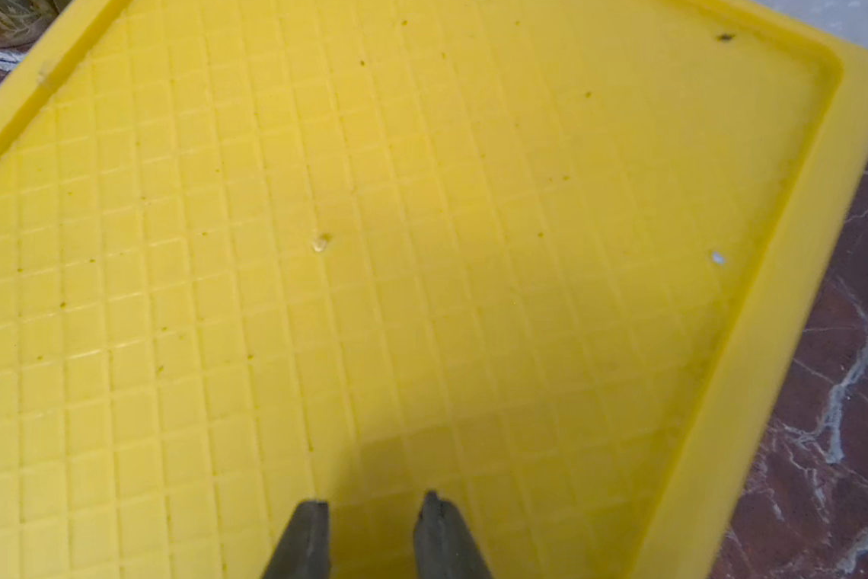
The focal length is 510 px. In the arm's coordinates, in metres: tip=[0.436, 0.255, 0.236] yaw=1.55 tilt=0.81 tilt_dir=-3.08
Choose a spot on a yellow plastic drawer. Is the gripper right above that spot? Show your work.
Yellow plastic drawer: at (385, 212)
Where the gripper would land: (375, 519)
Gap right in the picture: about 0.002 m
Gap up in the picture: about 0.059 m
Picture right, in the arm's axes = (cos(yaw), sin(yaw)) = (cos(1.55), sin(1.55)) = (0.021, 1.000)
Picture up, in the arm's axes = (-sin(yaw), cos(yaw)) = (-1.000, 0.021)
Move = gap right * picture right + gap up * picture up = 0.002 * (0.021, 1.000) + 0.059 * (-1.000, 0.021) = (-0.059, 0.003) m
Target = tip + move = (0.436, 0.255) + (-0.059, 0.003) = (0.377, 0.258) m
Distance to move = sqrt((-0.059)^2 + 0.003^2) = 0.059 m
Lined up (within 0.02 m)? 0.059 >= 0.02, so no
